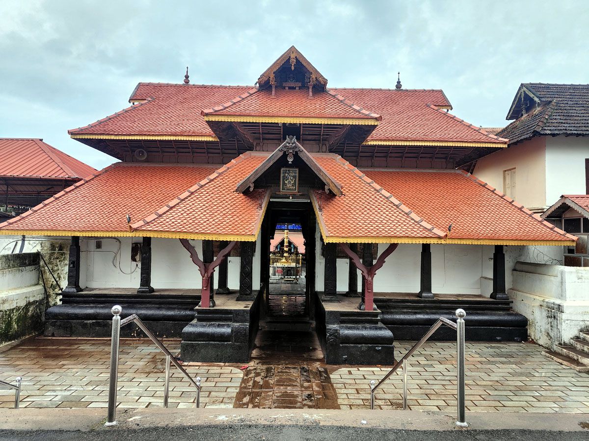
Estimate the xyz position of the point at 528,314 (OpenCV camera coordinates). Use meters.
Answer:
(6.32, 2.55, 8.24)

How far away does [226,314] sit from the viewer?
6828 mm

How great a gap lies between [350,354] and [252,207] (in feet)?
12.8

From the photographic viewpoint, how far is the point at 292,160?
24.6 feet

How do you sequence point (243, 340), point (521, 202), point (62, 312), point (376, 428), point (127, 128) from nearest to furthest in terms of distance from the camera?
point (376, 428)
point (243, 340)
point (62, 312)
point (127, 128)
point (521, 202)

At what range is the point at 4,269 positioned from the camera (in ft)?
25.6

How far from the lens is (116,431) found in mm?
2928

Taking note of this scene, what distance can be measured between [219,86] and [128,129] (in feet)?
14.7

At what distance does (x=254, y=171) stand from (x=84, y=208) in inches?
194

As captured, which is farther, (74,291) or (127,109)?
(127,109)

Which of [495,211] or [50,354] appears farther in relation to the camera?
[495,211]

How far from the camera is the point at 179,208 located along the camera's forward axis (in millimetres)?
6895

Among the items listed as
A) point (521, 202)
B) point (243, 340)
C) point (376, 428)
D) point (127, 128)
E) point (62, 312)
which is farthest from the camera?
point (521, 202)

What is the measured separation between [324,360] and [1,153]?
14714 mm

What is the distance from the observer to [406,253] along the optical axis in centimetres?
924

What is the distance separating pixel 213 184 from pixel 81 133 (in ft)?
15.9

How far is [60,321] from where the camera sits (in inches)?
320

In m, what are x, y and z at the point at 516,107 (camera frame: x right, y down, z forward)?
(9.32, -4.78, 12.86)

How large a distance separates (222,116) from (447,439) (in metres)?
7.71

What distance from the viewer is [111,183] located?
9.21 metres

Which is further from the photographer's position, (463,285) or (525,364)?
(463,285)

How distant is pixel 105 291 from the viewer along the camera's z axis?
28.5 ft

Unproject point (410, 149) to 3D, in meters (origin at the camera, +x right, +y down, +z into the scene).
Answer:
(3.75, -2.32, 9.91)
